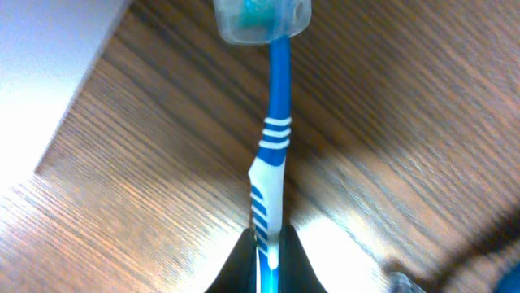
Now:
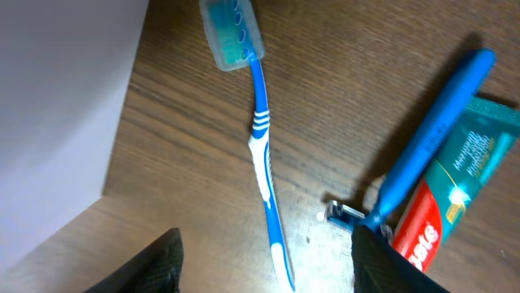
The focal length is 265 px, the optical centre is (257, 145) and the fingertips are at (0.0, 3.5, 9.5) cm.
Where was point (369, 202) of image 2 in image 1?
[458, 291]
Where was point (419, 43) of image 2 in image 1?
out of view
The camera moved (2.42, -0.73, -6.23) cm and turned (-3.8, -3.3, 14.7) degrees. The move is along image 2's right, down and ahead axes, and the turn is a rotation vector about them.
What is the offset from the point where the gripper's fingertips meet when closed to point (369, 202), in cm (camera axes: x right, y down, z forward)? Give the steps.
Same point in image 1: (458, 291)
Lens distortion: small
Without the rotation = (458, 291) rotated by (3.8, 3.3, -14.7) degrees = (507, 218)
Parallax in x = 507 - 369 = 138 px
Pixels from centre = 507 - 257 = 250 px
Depth = (focal length · move right - pixels from centre · move ahead) / parallax = (265 · 2.42 - 250 · (-6.23)) / 138 = (641.3 - (-1557.5)) / 138 = 2198.8 / 138 = 15.9 cm
Right of the camera = (x - centre x) · depth / focal length = (369 - 257) · 15.9 / 265 = 6.7 cm
Down from the camera = (y - centre y) · depth / focal length = (202 - 145) · 15.9 / 265 = 3.4 cm
From the fingertips = (right, down, depth) - fingertips = (6.7, 3.4, 15.9) - (0.0, 3.5, 9.5) = (6.7, -0.1, 6.4) cm
If I closed now, would that point be between the fingertips? no
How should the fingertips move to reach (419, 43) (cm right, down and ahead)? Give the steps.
Same point in image 1: out of view, so can't triangulate
Depth by eye ≈ 13.2 cm
Right of the camera ≈ 8.2 cm
Down from the camera ≈ -5.2 cm
From the fingertips = (right, down, depth) - fingertips = (8.2, -5.2, 13.2) - (0.0, 3.5, 9.5) = (8.2, -8.7, 3.7) cm
If I closed now, would that point be between the fingertips? no
